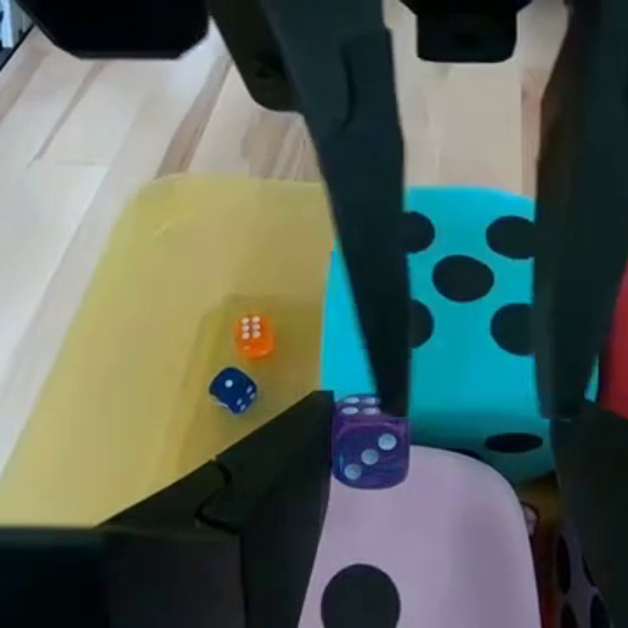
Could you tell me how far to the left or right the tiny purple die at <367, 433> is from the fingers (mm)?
15 mm left.
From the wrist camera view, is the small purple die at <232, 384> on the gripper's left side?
Yes.
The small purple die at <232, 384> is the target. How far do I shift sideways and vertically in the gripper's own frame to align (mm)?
73 mm left and 47 mm down.
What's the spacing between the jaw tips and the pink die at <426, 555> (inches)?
1.5 in.
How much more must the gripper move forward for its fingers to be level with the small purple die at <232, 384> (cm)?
10.3 cm.
